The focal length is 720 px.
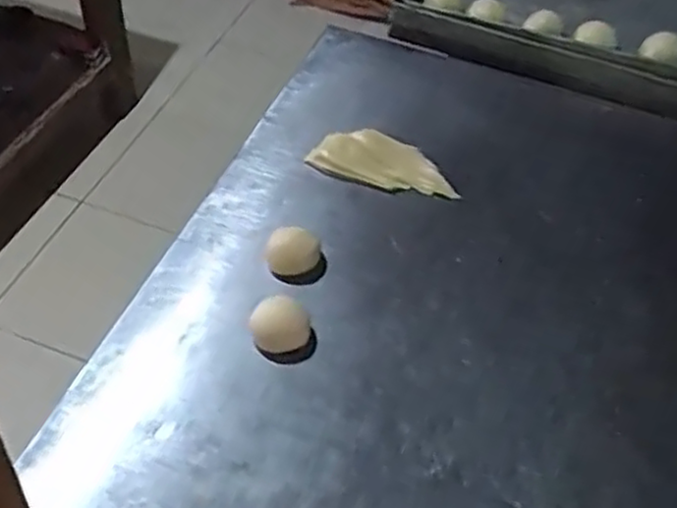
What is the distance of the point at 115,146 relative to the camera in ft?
5.883

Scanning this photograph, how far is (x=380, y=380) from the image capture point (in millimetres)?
617

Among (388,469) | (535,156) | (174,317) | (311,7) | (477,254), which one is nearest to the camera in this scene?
(388,469)

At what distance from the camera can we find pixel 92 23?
1646 mm

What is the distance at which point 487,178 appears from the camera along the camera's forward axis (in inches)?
31.15

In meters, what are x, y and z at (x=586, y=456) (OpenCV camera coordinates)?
(0.202, 0.165, 0.594)

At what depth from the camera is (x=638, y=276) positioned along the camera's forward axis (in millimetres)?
725

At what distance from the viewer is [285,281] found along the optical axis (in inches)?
25.79

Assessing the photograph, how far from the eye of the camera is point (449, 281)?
0.683m

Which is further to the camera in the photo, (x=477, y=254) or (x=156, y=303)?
(x=477, y=254)

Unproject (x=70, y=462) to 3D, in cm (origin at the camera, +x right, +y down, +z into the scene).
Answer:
(-20.4, 15.8, 54.7)

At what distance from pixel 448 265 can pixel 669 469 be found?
0.834 ft

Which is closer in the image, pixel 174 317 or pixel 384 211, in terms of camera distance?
pixel 174 317

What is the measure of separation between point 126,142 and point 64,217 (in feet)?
0.791

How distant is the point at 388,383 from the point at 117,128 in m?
1.400

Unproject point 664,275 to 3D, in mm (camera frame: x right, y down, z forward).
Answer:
(329, 22, 731)

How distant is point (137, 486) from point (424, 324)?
0.277 m

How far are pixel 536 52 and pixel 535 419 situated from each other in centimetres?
46.2

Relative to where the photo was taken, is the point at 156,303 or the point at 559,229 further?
the point at 559,229

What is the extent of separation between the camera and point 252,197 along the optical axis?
2.368ft

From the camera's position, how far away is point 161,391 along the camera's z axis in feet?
1.917

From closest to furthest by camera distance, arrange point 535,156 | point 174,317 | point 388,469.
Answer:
point 388,469
point 174,317
point 535,156

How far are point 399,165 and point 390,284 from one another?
142mm
